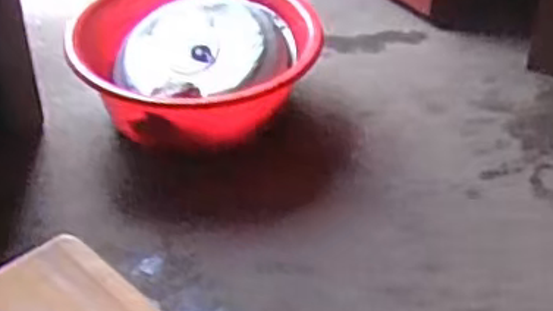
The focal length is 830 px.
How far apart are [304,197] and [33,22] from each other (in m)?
0.591

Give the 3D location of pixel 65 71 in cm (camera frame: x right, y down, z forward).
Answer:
(-37.7, -15.1, 147.5)

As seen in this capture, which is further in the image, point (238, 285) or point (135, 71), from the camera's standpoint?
point (135, 71)

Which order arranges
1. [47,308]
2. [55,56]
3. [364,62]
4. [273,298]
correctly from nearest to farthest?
[47,308]
[273,298]
[55,56]
[364,62]

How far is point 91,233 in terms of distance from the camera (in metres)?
1.516

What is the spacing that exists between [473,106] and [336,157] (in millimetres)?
357

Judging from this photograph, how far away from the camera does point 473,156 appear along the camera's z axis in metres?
1.608

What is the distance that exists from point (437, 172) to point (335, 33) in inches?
20.68

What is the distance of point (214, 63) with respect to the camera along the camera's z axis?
1.568 m

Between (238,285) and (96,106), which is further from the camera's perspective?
(96,106)

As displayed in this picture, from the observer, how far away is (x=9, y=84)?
1393mm

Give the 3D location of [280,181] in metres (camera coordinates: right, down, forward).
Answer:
(0.008, 0.049, 1.578)

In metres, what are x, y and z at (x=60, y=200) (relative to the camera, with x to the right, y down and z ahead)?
(-0.394, 0.082, 1.507)

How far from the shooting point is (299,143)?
1529mm

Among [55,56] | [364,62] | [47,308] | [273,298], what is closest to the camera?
[47,308]

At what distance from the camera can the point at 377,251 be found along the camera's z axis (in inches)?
56.09

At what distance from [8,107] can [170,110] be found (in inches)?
11.23

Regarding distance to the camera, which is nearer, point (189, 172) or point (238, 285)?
point (238, 285)

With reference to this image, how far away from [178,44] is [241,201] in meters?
0.317

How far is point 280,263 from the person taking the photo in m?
1.372

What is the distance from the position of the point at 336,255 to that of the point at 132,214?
408 mm

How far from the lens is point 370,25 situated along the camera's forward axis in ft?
6.388

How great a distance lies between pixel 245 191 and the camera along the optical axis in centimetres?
156.1
